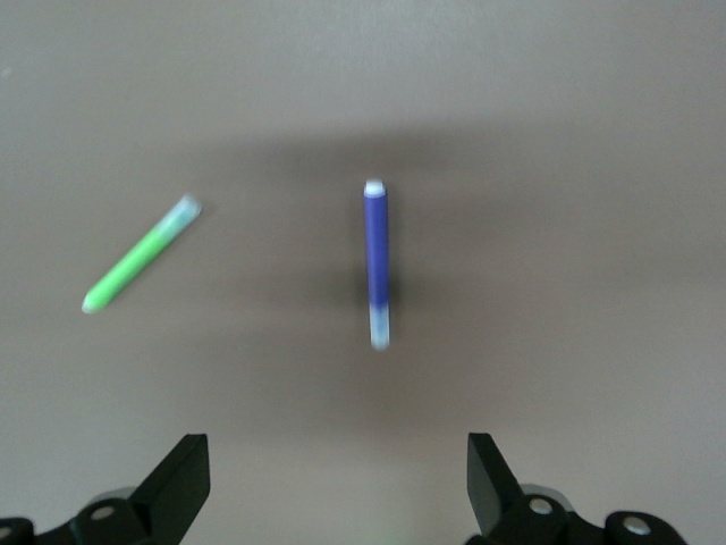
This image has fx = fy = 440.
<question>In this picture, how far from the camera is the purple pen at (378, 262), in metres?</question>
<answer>approx. 0.328 m</answer>
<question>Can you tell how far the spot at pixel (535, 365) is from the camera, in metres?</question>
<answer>approx. 0.372 m</answer>
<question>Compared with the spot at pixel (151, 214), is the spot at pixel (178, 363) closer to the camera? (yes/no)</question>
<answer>no</answer>
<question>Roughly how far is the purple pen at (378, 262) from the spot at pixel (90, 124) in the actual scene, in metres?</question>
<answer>approx. 0.221 m</answer>
